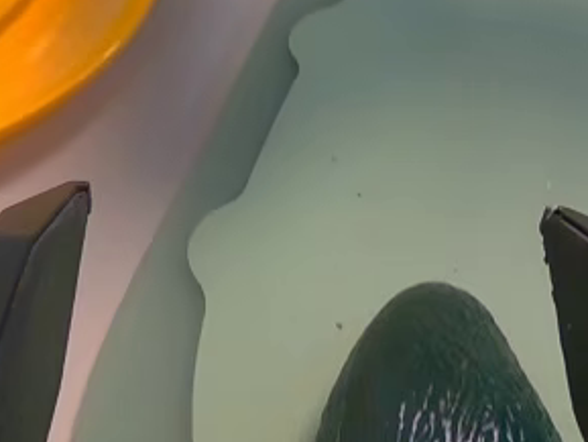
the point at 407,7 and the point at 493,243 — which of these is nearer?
the point at 493,243

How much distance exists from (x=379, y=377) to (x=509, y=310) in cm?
7.6

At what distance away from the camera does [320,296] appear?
0.238 meters

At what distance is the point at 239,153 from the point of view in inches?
10.78

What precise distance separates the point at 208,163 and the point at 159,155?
1.8cm

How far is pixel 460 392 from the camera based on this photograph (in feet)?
0.536

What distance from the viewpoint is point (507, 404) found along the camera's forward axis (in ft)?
0.537

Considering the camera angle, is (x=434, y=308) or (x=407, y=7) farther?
(x=407, y=7)

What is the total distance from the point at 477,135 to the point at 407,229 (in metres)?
0.045

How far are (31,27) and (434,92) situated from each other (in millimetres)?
162

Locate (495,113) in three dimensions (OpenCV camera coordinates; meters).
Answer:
(0.068, -0.037, 0.275)

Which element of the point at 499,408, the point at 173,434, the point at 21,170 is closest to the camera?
the point at 499,408

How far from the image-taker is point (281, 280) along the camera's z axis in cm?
24.2

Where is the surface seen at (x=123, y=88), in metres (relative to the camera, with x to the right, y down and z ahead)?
(-0.064, -0.050, 0.296)

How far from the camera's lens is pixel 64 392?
0.230 m

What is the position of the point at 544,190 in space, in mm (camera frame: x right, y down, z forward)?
(78, -10, 255)

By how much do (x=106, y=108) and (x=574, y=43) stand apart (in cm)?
17.1

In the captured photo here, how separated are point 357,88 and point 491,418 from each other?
15.3cm

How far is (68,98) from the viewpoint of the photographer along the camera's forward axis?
27.6cm

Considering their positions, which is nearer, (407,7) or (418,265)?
(418,265)

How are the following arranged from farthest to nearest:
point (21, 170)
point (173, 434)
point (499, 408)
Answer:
point (21, 170) > point (173, 434) > point (499, 408)

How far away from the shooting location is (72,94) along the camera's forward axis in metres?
0.276

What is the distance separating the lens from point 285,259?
246 millimetres
